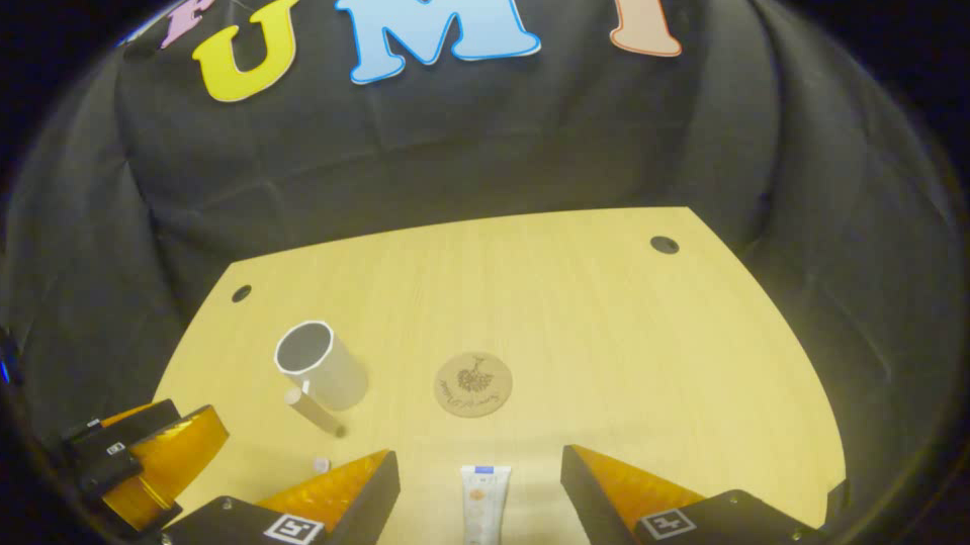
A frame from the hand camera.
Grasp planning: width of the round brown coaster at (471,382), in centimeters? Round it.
roughly 10 cm
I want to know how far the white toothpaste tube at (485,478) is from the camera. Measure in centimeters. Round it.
roughly 29 cm
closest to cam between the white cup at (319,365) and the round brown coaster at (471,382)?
the white cup
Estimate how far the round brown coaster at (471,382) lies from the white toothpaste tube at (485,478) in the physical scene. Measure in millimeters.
roughly 138 mm
